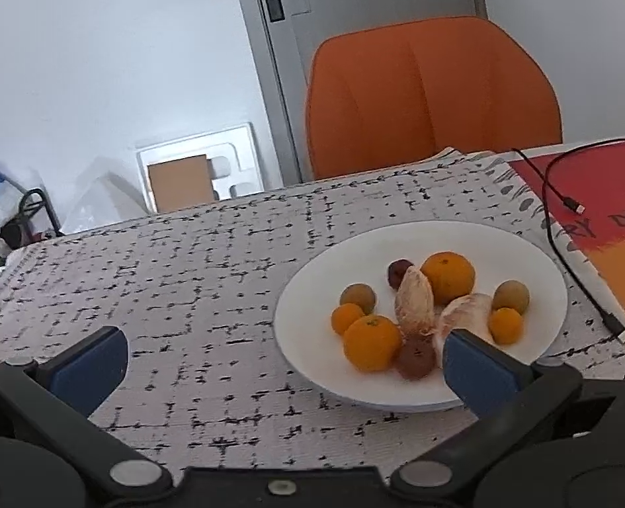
* **the tabletop at pixel column 202, row 279 vs the plate at pixel column 533, row 254 nearer camera:** the plate
* **farther from camera (the spot at column 325, row 254 vs the spot at column 3, row 87):** the spot at column 3, row 87
* **measured depth of the spot at column 622, row 5:** 0.838 m
* **nearest to cam (the spot at column 37, row 416|the spot at column 389, row 84):** the spot at column 37, row 416
* **the plate at pixel column 533, row 254 to the tabletop at pixel column 202, row 279 straight line:** 0.307 m
* **depth to the spot at column 122, row 36:** 1.619 m
* **the spot at column 389, row 84 to the spot at column 122, row 36 dist:** 1.256 m
